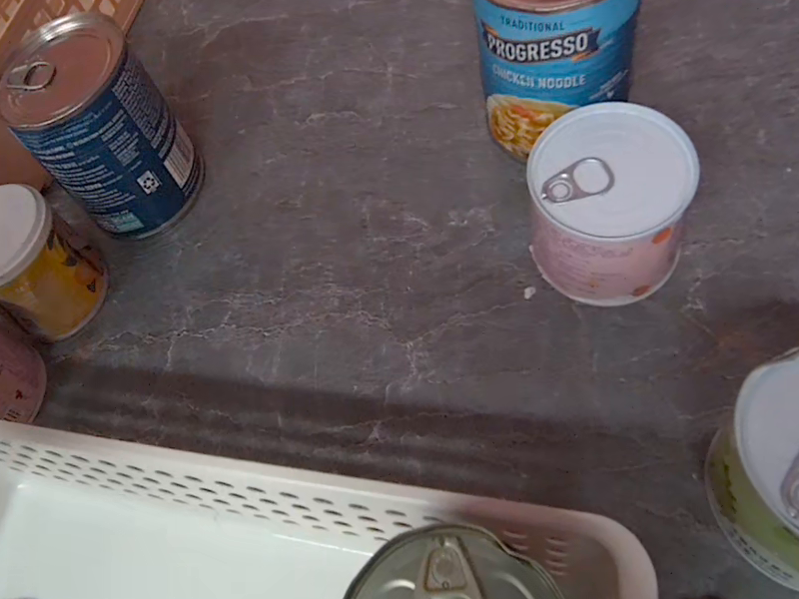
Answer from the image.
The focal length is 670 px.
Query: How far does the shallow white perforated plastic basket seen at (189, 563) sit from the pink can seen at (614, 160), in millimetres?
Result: 277
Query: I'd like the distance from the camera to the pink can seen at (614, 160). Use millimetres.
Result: 320
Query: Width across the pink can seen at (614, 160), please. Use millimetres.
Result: 69
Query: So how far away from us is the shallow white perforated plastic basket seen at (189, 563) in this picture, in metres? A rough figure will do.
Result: 0.33
